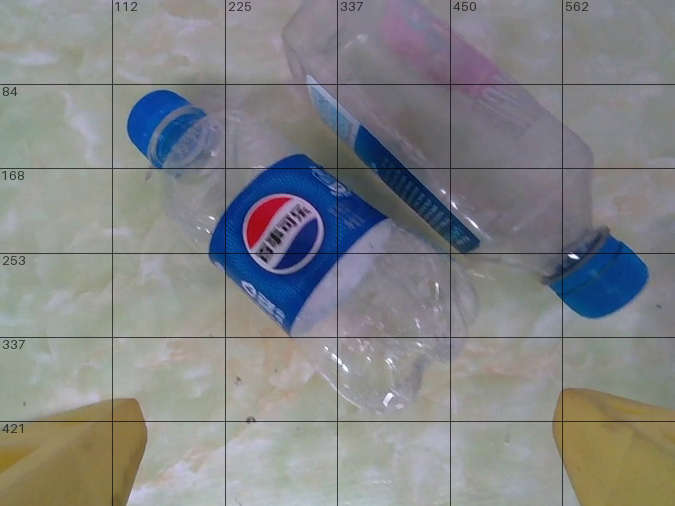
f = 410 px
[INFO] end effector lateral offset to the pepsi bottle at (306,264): 0.013 metres to the left
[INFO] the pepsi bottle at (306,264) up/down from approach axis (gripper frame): 0.014 metres up
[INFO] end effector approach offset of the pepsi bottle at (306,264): 0.049 metres
